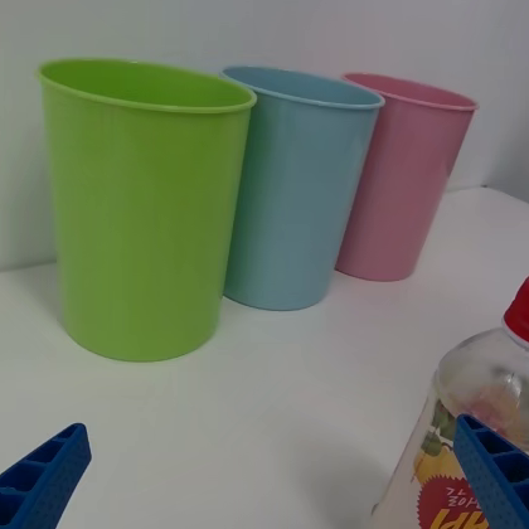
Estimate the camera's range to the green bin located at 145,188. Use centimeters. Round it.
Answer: I'd estimate 35 cm.
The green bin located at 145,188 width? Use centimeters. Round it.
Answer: Approximately 14 cm.
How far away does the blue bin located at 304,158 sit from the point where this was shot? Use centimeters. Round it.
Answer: Around 45 cm.
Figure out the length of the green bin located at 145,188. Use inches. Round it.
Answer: around 10 in
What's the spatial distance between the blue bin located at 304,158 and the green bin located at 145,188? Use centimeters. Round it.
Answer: My estimate is 16 cm.
